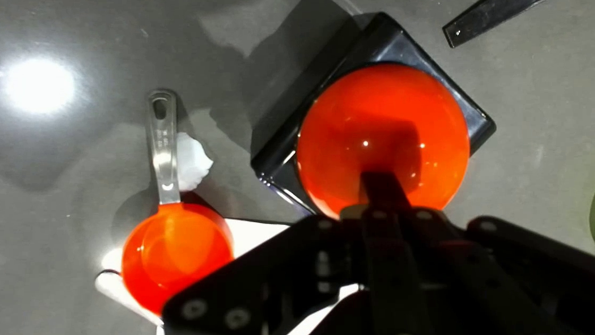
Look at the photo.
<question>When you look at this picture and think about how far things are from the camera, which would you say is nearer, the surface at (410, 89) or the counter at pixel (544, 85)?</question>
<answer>the surface at (410, 89)</answer>
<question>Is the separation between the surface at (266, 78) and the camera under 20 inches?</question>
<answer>yes</answer>
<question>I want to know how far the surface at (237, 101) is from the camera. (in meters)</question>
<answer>0.272 meters</answer>
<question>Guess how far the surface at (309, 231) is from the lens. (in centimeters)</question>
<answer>11.6 centimeters</answer>
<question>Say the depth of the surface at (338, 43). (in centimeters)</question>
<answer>26.4 centimeters</answer>
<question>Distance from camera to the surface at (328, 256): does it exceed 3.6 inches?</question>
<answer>yes</answer>
